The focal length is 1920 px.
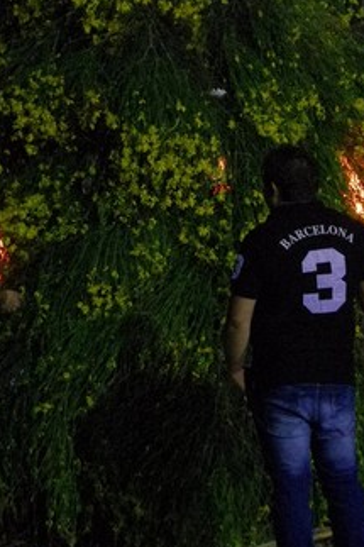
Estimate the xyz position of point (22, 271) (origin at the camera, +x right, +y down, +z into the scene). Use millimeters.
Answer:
(-670, -7, 8100)

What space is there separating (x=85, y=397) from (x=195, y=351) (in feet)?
1.57

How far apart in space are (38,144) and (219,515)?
180 cm

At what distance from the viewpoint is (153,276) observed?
309 inches

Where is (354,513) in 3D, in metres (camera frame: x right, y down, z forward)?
(0.61, 0.84, 6.81)

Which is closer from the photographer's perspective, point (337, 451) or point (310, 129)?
point (337, 451)

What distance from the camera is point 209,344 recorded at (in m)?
7.76

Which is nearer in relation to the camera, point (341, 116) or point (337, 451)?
point (337, 451)

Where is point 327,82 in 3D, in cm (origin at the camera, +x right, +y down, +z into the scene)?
(62, -81, 816)

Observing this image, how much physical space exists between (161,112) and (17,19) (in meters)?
0.91

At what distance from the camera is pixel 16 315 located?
8040 millimetres

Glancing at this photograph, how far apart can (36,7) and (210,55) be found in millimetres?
781

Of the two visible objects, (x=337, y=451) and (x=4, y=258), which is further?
(x=4, y=258)

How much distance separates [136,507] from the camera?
7.65 metres

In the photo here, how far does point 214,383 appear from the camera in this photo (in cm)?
767

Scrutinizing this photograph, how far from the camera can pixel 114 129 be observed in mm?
7976

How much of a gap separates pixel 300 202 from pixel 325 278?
0.29m

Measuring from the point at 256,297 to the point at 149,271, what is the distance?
105 cm

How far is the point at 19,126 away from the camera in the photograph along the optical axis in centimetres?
801

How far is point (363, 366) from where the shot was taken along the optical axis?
313 inches

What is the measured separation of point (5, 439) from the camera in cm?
786
